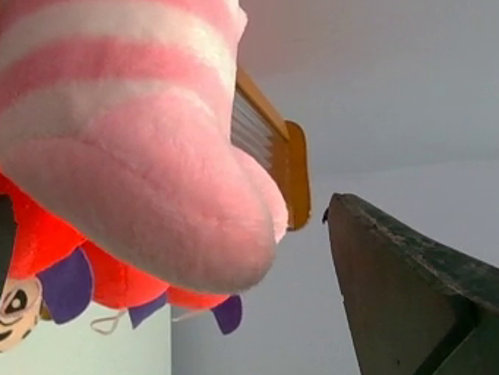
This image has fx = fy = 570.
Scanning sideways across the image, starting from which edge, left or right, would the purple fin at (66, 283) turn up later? right
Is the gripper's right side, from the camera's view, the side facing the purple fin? no
